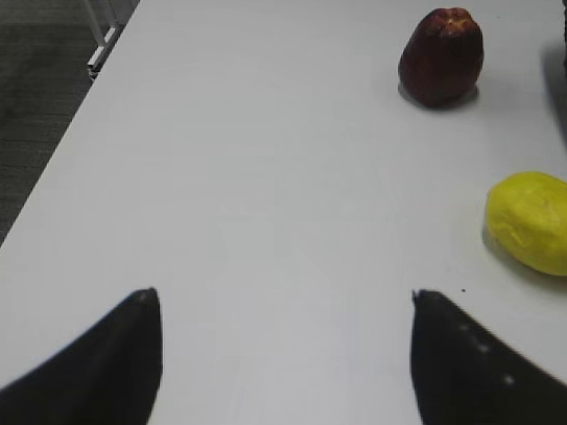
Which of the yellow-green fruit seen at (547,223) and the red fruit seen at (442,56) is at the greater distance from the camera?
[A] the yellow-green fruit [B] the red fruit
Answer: [B] the red fruit
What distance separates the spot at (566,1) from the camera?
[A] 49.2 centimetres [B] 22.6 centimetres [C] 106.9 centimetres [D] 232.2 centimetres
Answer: [A] 49.2 centimetres
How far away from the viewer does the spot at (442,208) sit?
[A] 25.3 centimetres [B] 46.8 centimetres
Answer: [B] 46.8 centimetres
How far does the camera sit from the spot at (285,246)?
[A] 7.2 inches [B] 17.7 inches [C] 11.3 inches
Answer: [B] 17.7 inches
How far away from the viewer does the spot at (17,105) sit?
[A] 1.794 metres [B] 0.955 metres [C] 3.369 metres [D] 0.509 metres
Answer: [A] 1.794 metres
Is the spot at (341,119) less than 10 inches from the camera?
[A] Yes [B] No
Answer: [B] No
